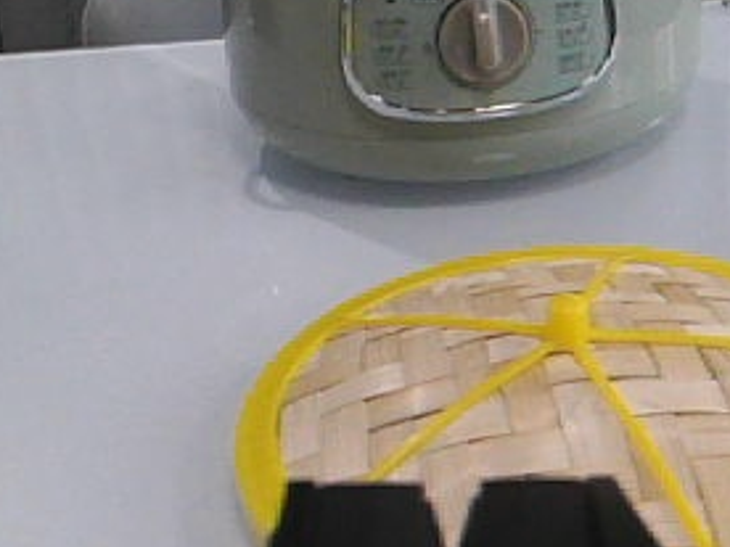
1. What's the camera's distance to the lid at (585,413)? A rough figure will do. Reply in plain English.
Maybe 389 mm.
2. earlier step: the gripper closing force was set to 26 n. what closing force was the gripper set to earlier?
it was set to 26 n.
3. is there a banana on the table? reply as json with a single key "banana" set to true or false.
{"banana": false}
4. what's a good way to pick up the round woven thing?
grip the raised knob in its middle gently and lift straight up so the weave doesn't get bent.
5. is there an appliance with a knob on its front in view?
yes, there's a greenish appliance with a knob on its front.
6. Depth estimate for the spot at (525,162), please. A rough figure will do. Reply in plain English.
I'd estimate 599 mm.
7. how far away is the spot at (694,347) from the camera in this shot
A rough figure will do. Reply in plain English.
Around 416 mm.
